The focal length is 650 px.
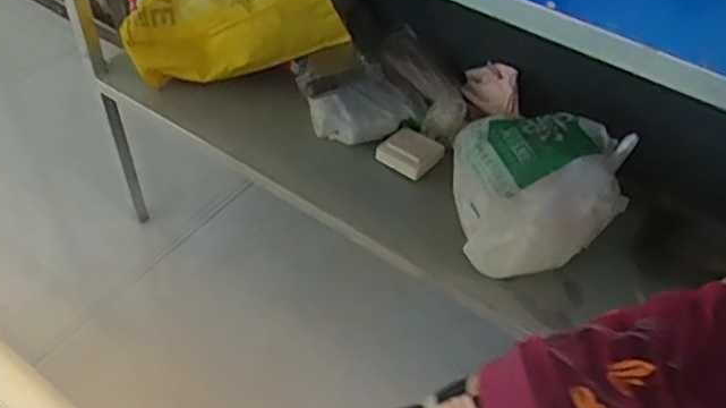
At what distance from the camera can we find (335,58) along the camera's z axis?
1188 mm

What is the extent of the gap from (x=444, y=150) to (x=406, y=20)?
27.5 centimetres

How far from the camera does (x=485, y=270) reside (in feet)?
3.063

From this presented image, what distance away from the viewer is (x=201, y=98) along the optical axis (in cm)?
121.6

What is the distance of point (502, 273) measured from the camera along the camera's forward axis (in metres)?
0.938

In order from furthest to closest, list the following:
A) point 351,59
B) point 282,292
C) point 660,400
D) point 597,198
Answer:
1. point 282,292
2. point 351,59
3. point 597,198
4. point 660,400

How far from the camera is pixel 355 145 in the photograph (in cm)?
115.5

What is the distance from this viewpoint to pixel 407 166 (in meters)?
1.124

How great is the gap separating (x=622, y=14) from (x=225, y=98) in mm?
705

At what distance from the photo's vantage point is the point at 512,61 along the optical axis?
1.112 meters

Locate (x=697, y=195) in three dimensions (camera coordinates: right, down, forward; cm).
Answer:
(55.9, -1.4, 108.5)

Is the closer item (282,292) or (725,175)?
(725,175)

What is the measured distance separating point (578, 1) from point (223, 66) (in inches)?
24.64

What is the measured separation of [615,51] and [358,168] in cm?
60.9

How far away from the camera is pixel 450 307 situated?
39.81 inches

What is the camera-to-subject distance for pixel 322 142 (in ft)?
3.855

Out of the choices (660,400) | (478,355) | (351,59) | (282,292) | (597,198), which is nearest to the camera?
(660,400)

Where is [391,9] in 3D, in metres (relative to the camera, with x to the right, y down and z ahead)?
(0.054, -0.373, 1.238)

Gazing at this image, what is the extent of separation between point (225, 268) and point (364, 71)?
0.694 metres

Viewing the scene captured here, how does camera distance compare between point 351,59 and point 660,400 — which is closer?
point 660,400

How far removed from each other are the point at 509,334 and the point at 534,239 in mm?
161

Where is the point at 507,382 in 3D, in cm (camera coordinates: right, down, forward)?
(7.4, 9.1, 33.1)

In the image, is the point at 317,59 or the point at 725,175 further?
the point at 317,59
